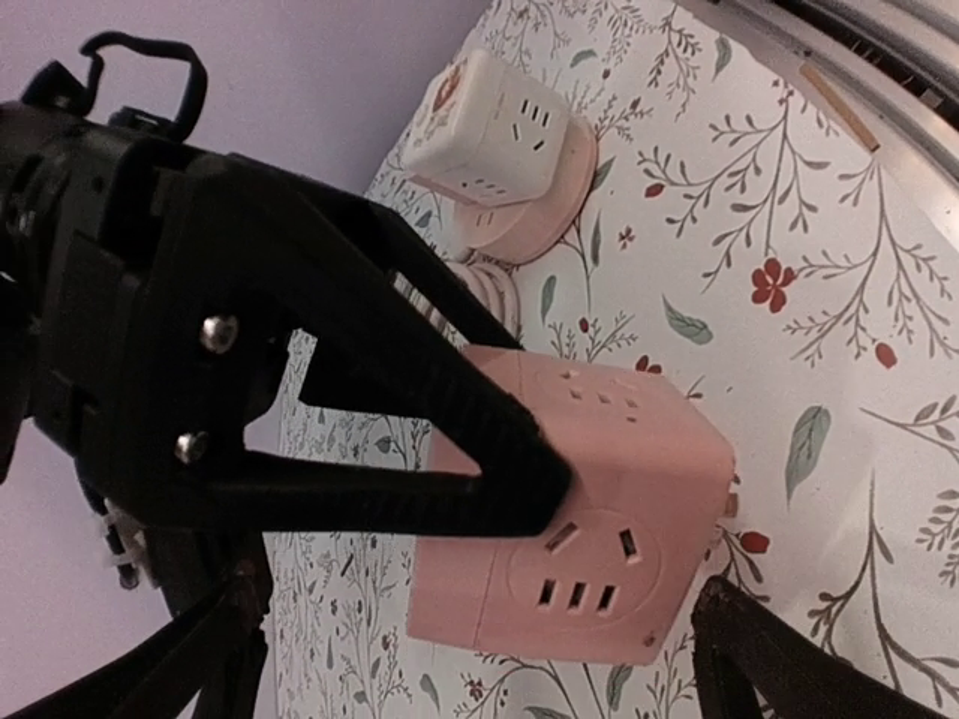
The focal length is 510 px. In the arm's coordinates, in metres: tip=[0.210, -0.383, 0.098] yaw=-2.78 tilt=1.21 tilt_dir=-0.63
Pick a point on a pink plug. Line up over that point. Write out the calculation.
Pink plug: pixel (591, 590)
Going straight down, the gripper lands at: (476, 616)
Offset right in the image ≈ 0.016 m
Offset up in the image ≈ 0.005 m
Image right, in the arm's axes = (cos(yaw), sin(yaw)) = (cos(-2.78), sin(-2.78)) = (-0.935, -0.354)
Image up, in the arm's axes = (-sin(yaw), cos(yaw)) = (0.354, -0.935)
Move = offset right * image right + offset up * image up = 0.016 * (-0.935, -0.354) + 0.005 * (0.354, -0.935) = (-0.013, -0.010) m
Goal = tip + move = (0.210, -0.383) + (-0.013, -0.010) = (0.197, -0.393) m
Distance to move = sqrt((-0.013)^2 + (-0.010)^2) = 0.016 m
Lined up to begin with (within 0.02 m)? 0.016 < 0.02, so yes
